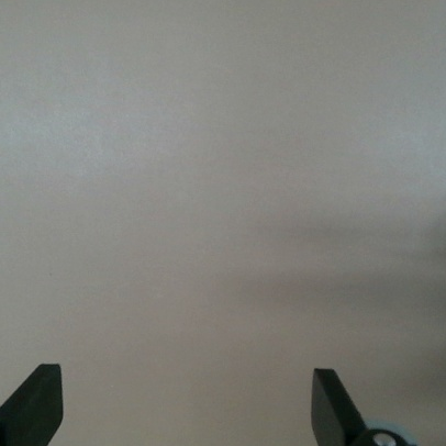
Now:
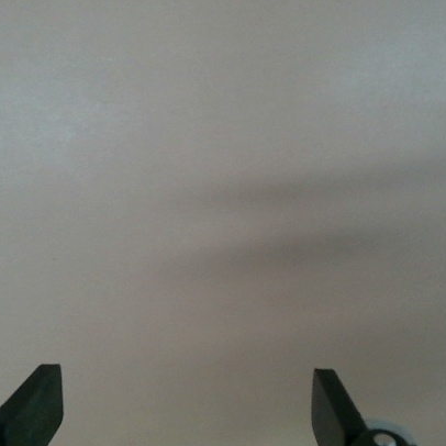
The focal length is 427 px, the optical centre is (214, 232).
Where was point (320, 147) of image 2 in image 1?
[299, 210]
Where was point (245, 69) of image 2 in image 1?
[246, 131]
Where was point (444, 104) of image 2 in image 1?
[419, 195]
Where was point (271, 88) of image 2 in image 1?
[266, 151]
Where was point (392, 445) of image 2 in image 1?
on the gripper
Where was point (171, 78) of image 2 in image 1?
[182, 127]
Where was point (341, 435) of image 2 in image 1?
on the gripper
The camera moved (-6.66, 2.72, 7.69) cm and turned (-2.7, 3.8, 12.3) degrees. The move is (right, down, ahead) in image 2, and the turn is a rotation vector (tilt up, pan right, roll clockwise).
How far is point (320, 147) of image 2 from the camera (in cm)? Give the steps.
In image 1: (299, 210)
Lens distortion: small
Without the rotation = (299, 210) rotated by (2.7, -3.8, -12.3) degrees = (262, 176)
Parallax in x = 262 - 320 = -58 px
Pixels from centre = 262 - 214 = 48 px
Depth = (focal length * move right - pixels from centre * move ahead) / parallax = (427 * (-6.66) - 48 * 7.69) / (-58) = (-2843.82 - 369.12) / (-58) = -3212.94 / (-58) = 55.4 cm
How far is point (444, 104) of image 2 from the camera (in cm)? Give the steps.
In image 1: (419, 195)
Lens distortion: small
Without the rotation = (419, 195) rotated by (2.7, -3.8, -12.3) degrees = (372, 137)
Parallax in x = 372 - 444 = -72 px
Pixels from centre = 372 - 214 = 158 px
Depth = (focal length * move right - pixels from centre * move ahead) / parallax = (427 * (-6.66) - 158 * 7.69) / (-72) = (-2843.82 - 1215.02) / (-72) = -4058.84 / (-72) = 56.4 cm
